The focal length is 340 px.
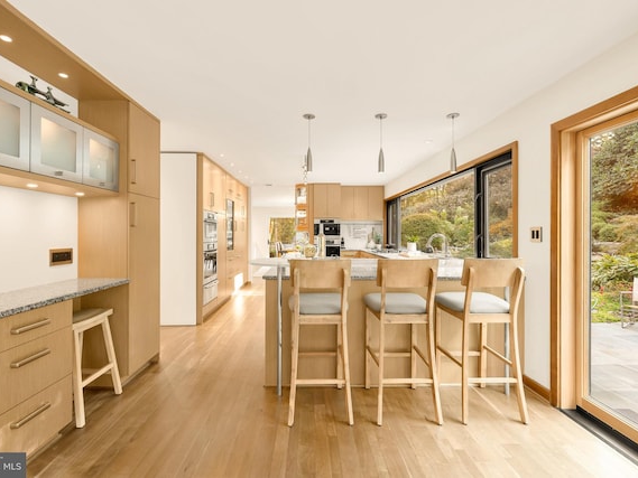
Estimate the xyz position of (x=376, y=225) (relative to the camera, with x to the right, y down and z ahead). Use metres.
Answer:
(1.28, -0.31, 7.67)

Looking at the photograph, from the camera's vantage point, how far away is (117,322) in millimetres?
2701

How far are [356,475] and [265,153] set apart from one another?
3.99m

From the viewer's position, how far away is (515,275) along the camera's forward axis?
2273 mm

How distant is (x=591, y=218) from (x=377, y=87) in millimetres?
1798

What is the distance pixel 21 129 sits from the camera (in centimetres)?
180

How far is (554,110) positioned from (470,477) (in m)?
2.51

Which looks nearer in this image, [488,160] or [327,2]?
[327,2]

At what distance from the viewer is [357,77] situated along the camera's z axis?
2.45 meters

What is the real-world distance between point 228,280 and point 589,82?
5463mm

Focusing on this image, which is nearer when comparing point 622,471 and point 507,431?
point 622,471

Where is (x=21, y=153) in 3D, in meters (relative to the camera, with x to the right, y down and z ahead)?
(-1.64, -0.47, 1.80)

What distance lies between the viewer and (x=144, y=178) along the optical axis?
3.00 meters

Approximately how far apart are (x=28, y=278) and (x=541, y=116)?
397cm

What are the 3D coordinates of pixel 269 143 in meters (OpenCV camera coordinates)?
(-0.63, -1.20, 4.21)

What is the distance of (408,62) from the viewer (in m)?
2.24

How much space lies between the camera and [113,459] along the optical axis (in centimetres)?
180

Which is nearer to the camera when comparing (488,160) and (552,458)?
(552,458)

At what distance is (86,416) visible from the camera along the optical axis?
2216 millimetres

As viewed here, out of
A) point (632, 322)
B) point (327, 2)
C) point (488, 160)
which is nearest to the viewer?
point (327, 2)

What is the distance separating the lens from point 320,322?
228 centimetres

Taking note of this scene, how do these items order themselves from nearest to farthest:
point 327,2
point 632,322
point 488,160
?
1. point 327,2
2. point 632,322
3. point 488,160

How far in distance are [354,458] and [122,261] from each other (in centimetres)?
225
